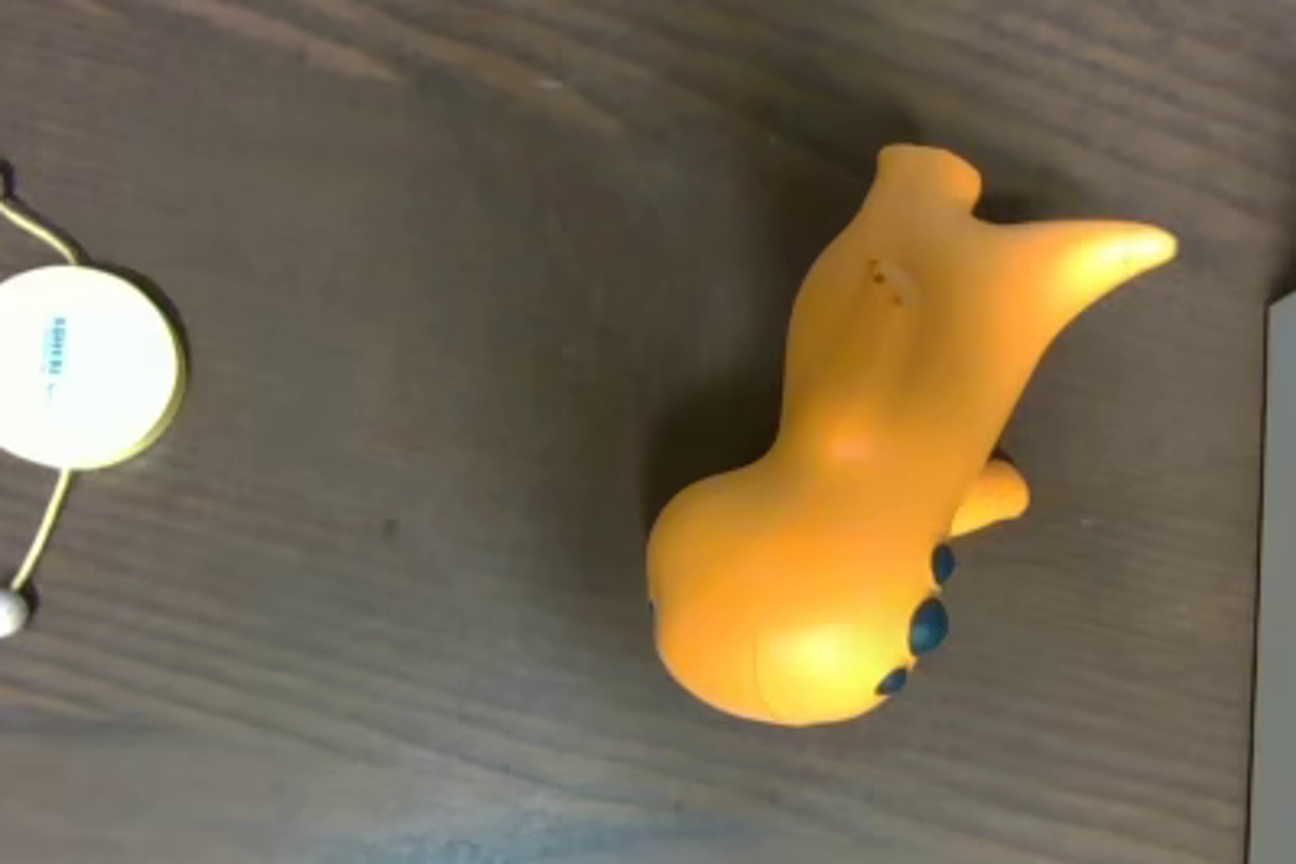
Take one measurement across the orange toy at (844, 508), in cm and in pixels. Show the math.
Physical span ≈ 13.0 cm
Edge pixels: (721, 711), (1017, 225)
Apparent span = √((1017 − 721)² + (711 − 225)²) = 569 px
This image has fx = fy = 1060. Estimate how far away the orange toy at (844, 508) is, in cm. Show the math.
Distance from the camera = focal length × physical span / apparent span = 1060 × 13.0 / 569 = 24.2 cm
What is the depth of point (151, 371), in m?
0.262
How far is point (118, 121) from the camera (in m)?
0.274
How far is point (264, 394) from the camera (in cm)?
27.2
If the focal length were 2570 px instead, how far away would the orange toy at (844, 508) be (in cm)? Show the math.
Distance from the camera = focal length × physical span / apparent span = 2570 × 13.0 / 569 = 58.7 cm
